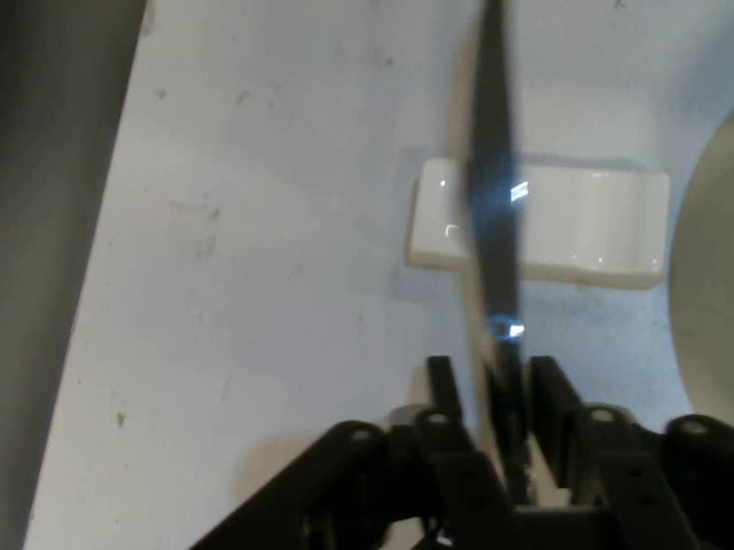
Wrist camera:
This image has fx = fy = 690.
The range from the camera to the spot at pixel <470, 269> is 22.1 centimeters.
Subtracting the depth of the spot at pixel <518, 421> from that of the spot at pixel <204, 313> gives 6.9 centimeters.
The distance from the spot at pixel <133, 187> to the spot at pixel <318, 18> is 9.0 centimeters.
From the look of it, the spot at pixel <318, 18> is 25.0 centimeters from the camera.
